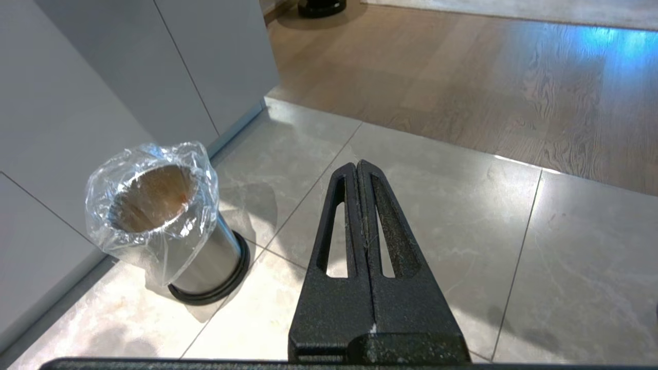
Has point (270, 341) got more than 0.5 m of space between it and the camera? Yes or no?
yes
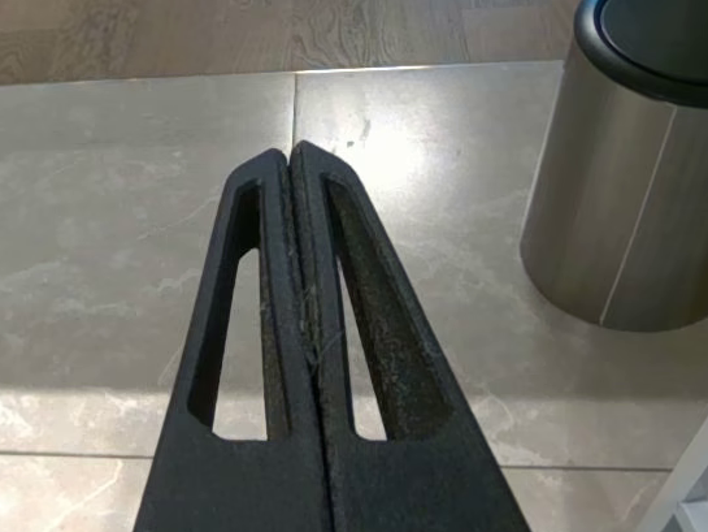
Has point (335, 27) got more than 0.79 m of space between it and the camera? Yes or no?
yes
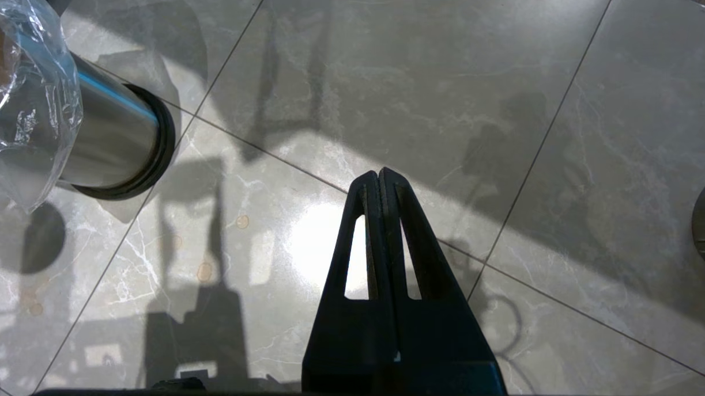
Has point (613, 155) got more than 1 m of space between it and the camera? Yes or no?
no
